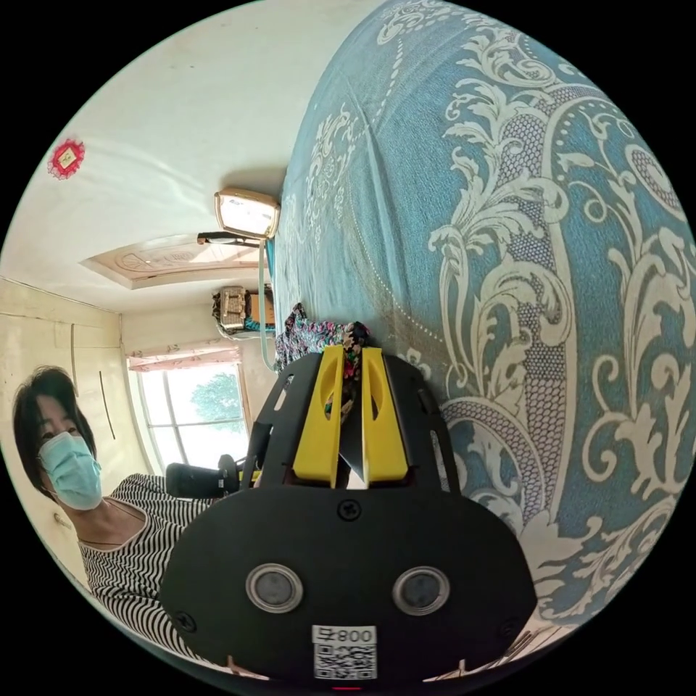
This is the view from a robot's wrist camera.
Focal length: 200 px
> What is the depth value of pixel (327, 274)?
about 28.8 cm
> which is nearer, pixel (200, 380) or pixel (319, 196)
pixel (319, 196)
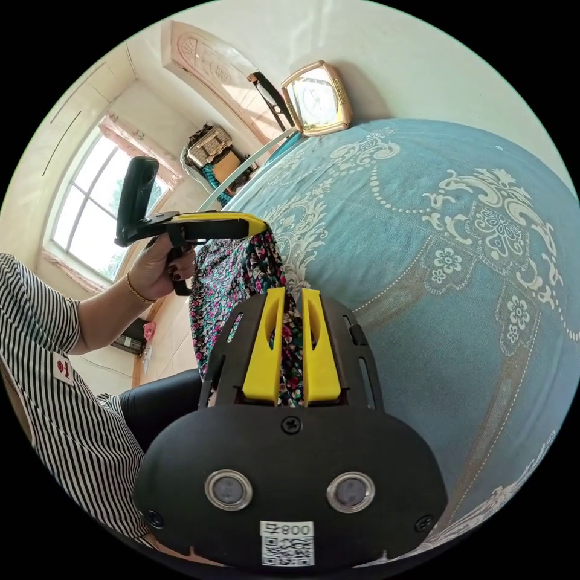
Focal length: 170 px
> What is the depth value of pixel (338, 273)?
about 22.1 cm
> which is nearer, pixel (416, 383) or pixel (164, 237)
pixel (416, 383)
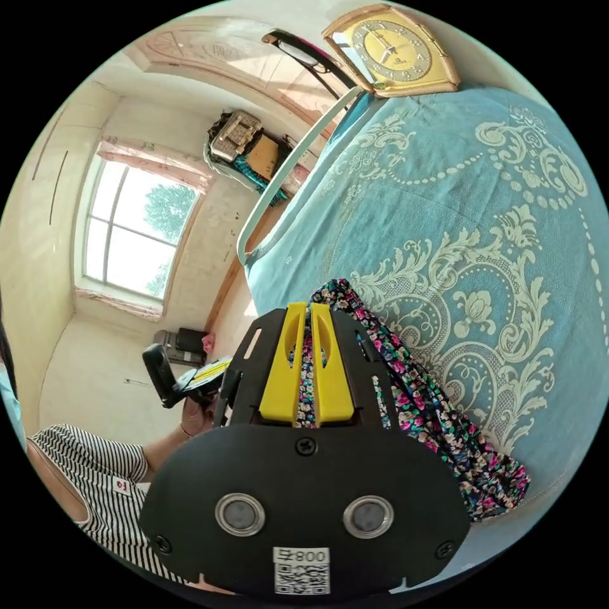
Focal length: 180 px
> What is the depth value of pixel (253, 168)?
about 135.5 cm
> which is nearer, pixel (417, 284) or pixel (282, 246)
pixel (417, 284)
